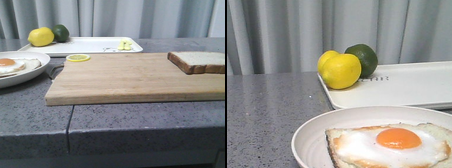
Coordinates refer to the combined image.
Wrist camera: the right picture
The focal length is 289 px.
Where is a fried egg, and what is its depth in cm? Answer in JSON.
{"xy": [393, 147], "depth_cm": 27.4}
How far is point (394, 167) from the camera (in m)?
0.249
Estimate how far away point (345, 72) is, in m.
0.514
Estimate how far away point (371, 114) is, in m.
0.375
